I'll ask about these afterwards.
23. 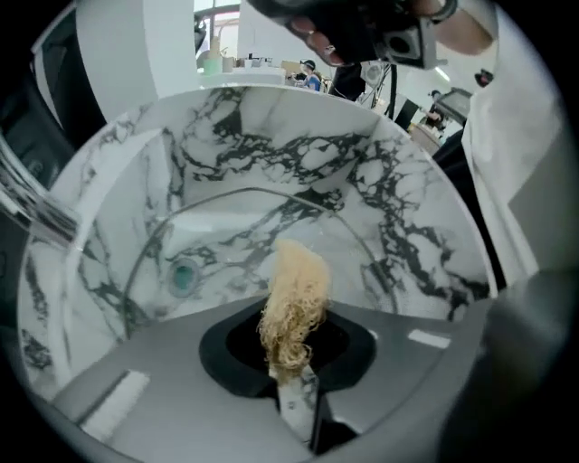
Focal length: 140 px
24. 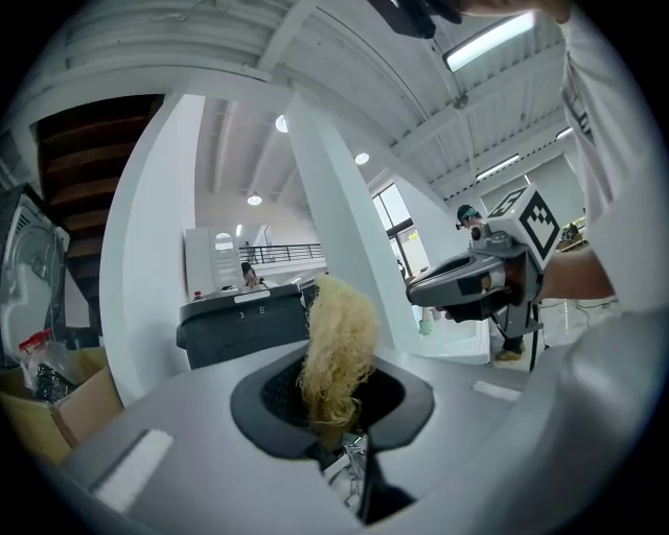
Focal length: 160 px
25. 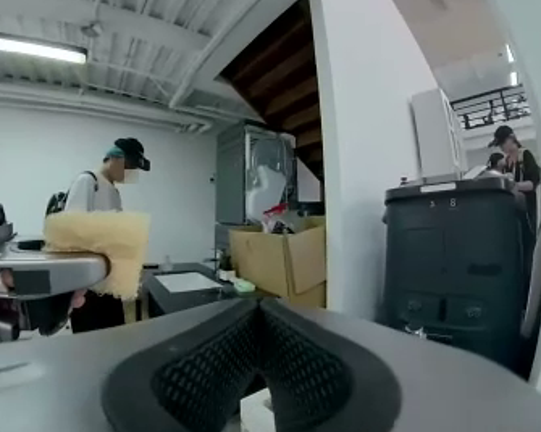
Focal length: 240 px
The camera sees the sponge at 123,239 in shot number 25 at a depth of 7.1 inches.
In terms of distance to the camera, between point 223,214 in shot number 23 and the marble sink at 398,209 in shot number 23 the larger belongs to point 223,214 in shot number 23.
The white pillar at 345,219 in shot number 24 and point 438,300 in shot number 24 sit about 20.3 inches from each other.
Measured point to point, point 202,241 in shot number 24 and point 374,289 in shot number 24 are 66.7 inches apart.
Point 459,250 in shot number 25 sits 30.4 inches from the camera.
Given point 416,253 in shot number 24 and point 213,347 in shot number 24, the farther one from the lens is point 416,253 in shot number 24.
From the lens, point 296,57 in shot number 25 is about 75.4 inches away.
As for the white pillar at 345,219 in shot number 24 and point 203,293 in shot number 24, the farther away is point 203,293 in shot number 24.
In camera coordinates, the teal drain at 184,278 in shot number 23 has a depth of 6.6 inches.
